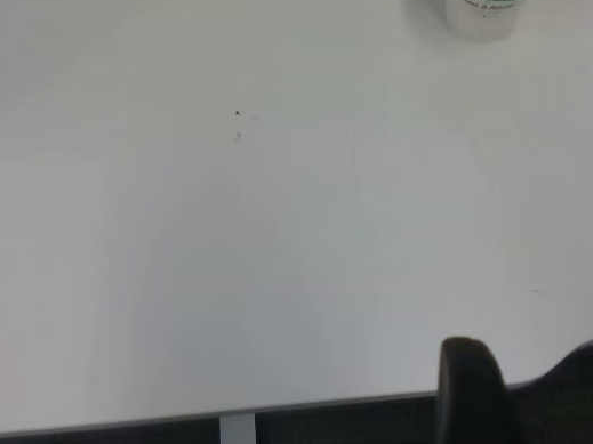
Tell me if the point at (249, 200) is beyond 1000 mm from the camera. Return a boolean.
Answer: false
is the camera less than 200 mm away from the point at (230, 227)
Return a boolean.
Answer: false
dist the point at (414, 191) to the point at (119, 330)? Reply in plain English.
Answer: It's about 237 mm.
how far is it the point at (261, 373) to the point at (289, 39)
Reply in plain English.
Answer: roughly 288 mm
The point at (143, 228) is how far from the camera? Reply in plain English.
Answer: The point at (143, 228) sits about 527 mm away.
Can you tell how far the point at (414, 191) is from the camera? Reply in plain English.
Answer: Approximately 529 mm.
